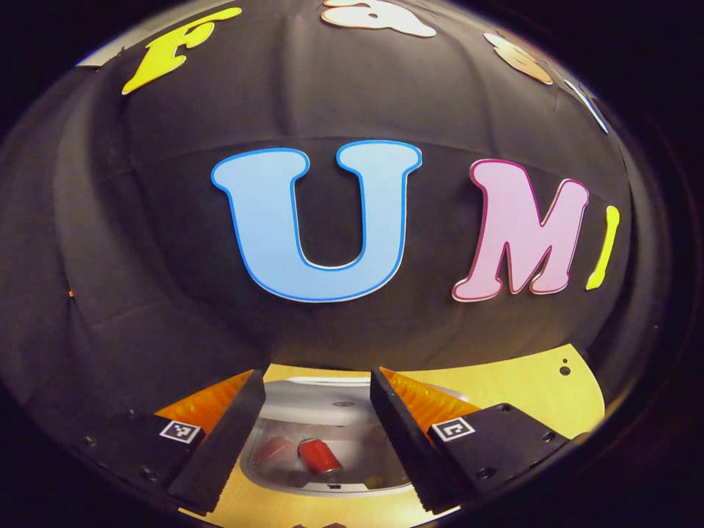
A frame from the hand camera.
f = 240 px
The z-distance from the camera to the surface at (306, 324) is 19 in.
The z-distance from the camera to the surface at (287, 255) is 15 in.
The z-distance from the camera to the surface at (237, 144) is 12 in.
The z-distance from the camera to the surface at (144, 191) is 13 in.
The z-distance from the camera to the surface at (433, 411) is 3 in.
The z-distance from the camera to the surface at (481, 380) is 22 in.
